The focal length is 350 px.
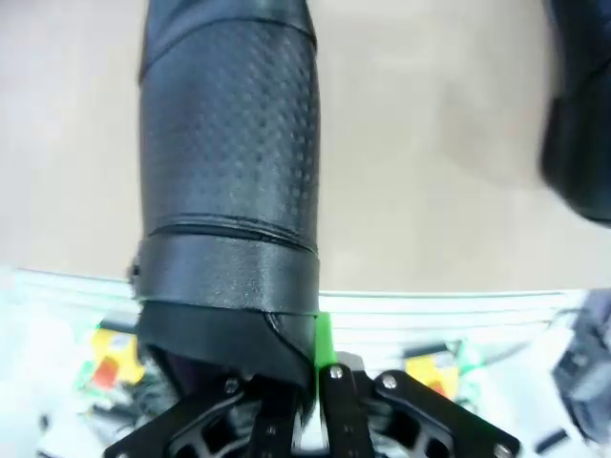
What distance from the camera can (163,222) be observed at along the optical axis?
0.336 feet

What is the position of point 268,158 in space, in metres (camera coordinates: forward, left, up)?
(0.103, 0.011, 0.024)

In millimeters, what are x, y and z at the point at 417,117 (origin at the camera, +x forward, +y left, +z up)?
(213, -74, 79)

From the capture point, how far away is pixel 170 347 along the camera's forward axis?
3.63 inches

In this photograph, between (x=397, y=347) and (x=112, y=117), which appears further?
(x=397, y=347)

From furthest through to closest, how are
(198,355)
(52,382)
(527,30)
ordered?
1. (52,382)
2. (527,30)
3. (198,355)

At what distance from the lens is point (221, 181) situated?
0.100 metres

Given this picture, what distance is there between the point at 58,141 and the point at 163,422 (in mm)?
243

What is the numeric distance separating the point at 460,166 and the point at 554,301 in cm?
41.3

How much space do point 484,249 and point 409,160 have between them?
0.344 ft

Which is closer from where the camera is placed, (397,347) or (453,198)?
(453,198)

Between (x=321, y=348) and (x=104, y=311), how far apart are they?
1.624 ft

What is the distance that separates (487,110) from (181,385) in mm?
240

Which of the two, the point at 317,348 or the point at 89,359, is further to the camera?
the point at 89,359

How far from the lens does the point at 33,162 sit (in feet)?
0.737

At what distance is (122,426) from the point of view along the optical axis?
1.948 feet

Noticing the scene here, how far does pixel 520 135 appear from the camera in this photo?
0.705 feet

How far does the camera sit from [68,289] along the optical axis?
46.6cm

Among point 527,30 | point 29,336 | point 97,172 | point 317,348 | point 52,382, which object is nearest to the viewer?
point 317,348

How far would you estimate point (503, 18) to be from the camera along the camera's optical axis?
174 mm

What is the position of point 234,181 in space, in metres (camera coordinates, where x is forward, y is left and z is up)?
(0.100, 0.021, 0.016)

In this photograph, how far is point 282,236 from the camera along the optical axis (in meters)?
0.103

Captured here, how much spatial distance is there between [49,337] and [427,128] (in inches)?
24.39
